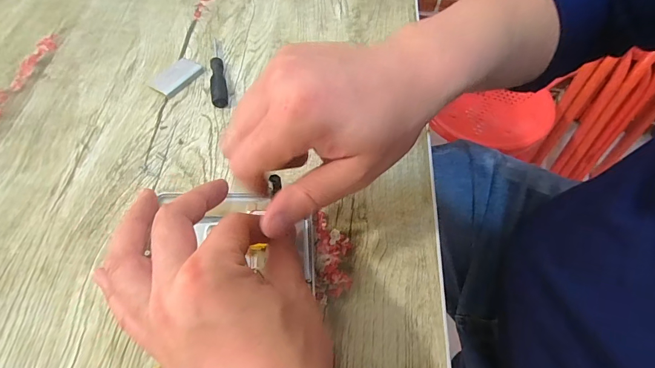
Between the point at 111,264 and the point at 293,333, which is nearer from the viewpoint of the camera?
the point at 293,333

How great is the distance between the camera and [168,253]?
19.5 centimetres

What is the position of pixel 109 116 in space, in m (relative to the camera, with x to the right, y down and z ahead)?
(-0.212, -0.066, 0.357)

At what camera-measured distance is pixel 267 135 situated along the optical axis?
192 mm

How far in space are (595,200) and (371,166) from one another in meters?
0.22

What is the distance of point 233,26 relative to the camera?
1.412 ft

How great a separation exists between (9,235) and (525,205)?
0.50 metres

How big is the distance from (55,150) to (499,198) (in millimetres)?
463

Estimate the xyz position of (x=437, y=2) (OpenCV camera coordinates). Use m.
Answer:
(0.326, -0.537, 1.085)

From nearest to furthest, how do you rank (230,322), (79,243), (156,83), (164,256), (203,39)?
(230,322), (164,256), (79,243), (156,83), (203,39)

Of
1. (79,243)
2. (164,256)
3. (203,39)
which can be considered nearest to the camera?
(164,256)

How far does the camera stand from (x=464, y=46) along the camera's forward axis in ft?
0.74

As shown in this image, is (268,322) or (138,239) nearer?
(268,322)

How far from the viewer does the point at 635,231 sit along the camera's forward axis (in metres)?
0.25

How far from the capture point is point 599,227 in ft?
0.94

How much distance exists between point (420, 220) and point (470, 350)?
0.605ft

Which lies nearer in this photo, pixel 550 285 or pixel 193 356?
pixel 193 356

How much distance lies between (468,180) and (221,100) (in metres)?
0.29

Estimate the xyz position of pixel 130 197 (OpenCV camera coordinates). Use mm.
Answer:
(-167, 11, 312)

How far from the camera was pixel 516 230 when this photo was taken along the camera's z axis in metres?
0.43

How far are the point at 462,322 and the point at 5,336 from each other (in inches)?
15.96

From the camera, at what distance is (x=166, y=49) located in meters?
0.41

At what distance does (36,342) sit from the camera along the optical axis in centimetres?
25.1
